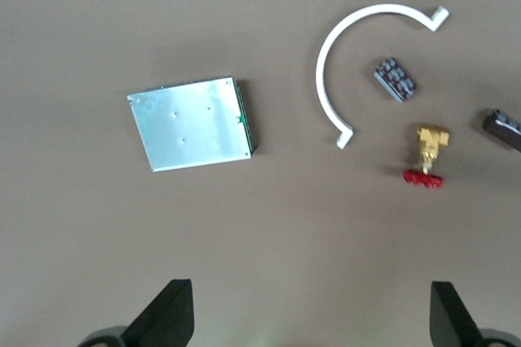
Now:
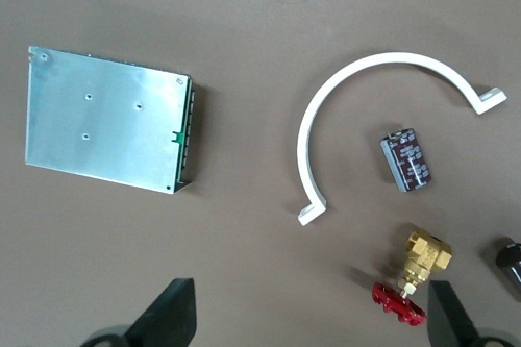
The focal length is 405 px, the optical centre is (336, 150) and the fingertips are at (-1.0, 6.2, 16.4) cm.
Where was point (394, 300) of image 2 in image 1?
[419, 176]
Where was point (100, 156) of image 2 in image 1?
[197, 150]
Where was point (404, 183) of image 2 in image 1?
[399, 96]
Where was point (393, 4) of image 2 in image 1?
out of view
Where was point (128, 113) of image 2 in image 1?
[203, 115]
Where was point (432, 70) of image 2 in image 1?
[391, 12]
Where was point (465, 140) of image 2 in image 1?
[432, 51]
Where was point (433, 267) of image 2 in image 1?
[439, 145]
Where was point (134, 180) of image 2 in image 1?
[223, 157]
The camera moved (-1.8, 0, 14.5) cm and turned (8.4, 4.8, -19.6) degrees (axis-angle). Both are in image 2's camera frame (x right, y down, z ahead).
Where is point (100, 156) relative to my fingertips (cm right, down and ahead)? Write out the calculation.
Match in image 1: (197, 150)
Lens distortion: small
With the camera's turn undone = (197, 150) rotated by (-8.4, -4.8, 19.6) degrees = (156, 155)
Shift in x = 156 - 100 = 56 px
Pixels from centre = 156 - 336 = -180 px
Depth = (focal length * move right - pixels from centre * move ahead) / shift = (405 * (-1.8) - (-180) * 14.5) / 56 = (-729 - (-2610)) / 56 = 1881 / 56 = 33.6 cm
Right of the camera ≈ -19.8 cm
Down from the camera ≈ 0.5 cm
Offset = (right, down, depth) - fingertips = (-19.8, 0.5, 33.6) - (-1.0, 6.2, 16.4) = (-18.8, -5.7, 17.2) cm
Is that point where the fingertips would close? no
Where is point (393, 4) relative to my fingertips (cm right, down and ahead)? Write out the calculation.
Match in image 1: out of view, so can't triangulate
Depth ≈ 33.4 cm
Right of the camera = (x - centre x) * depth / focal length = (393 - 336) * 33.4 / 405 = 4.7 cm
Down from the camera = (y - centre y) * depth / focal length = (4 - 150) * 33.4 / 405 = -12.0 cm
Offset = (right, down, depth) - fingertips = (4.7, -12.0, 33.4) - (-1.0, 6.2, 16.4) = (5.7, -18.2, 17.0) cm
Is that point where the fingertips would close? no
